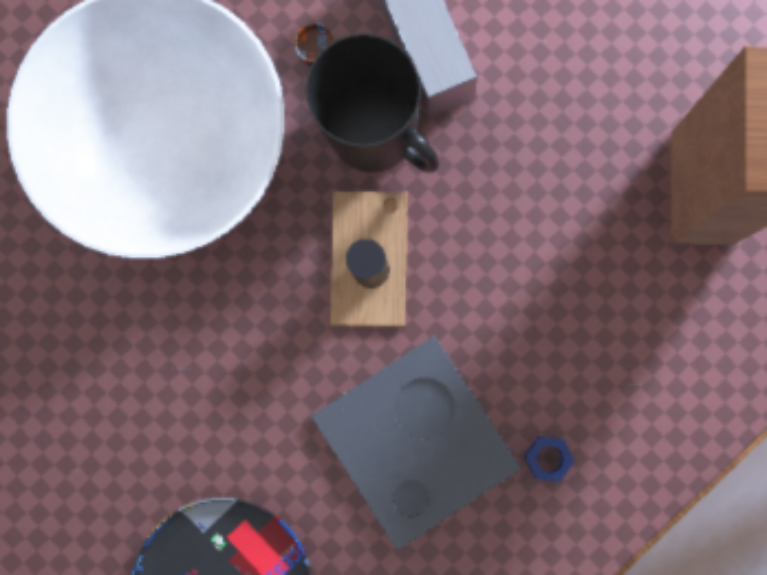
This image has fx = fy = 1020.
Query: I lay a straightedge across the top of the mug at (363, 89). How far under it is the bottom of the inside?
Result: around 9cm
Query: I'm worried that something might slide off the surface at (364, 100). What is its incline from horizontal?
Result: around 0°
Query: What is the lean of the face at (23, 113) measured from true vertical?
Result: around 16°
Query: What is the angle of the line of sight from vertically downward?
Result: around 7°
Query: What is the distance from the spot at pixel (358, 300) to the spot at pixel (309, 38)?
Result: around 21cm
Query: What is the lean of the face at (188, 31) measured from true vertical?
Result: around 32°
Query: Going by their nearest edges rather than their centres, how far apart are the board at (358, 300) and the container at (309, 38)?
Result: around 10cm
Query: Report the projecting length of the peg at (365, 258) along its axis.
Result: around 6cm
